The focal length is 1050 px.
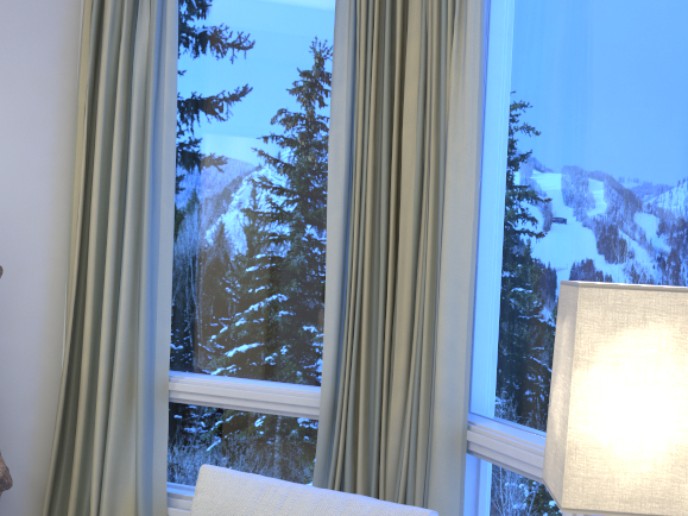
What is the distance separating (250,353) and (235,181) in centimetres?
55

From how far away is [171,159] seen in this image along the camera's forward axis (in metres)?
3.33

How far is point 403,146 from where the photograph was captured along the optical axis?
2.96 metres

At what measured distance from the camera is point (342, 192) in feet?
10.1

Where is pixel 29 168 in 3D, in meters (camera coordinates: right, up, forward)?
(-1.05, 0.30, 3.44)

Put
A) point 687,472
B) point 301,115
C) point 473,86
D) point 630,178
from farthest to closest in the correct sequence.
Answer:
point 301,115, point 473,86, point 630,178, point 687,472

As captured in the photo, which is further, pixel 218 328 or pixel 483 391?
pixel 218 328

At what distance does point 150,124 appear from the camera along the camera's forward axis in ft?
10.8

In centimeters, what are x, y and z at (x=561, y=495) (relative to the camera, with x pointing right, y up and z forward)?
(30, -33, 149)

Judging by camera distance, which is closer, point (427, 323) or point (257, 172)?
point (427, 323)

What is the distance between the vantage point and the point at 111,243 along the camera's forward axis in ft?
10.9

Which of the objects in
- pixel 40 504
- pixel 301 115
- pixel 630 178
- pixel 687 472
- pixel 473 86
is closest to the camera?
pixel 687 472

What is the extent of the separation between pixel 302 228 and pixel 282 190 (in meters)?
0.14

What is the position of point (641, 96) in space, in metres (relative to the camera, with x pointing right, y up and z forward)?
(0.62, 0.34, 2.24)

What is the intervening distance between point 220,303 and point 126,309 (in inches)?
11.7

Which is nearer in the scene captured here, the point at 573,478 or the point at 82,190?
the point at 573,478

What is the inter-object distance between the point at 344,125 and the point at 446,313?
69cm

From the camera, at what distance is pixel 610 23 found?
7.73ft

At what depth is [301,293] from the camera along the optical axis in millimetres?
3251

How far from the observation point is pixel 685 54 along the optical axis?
6.96 feet

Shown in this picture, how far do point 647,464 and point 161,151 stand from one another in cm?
218

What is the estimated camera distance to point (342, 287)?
3079 millimetres

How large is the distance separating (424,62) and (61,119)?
129 cm
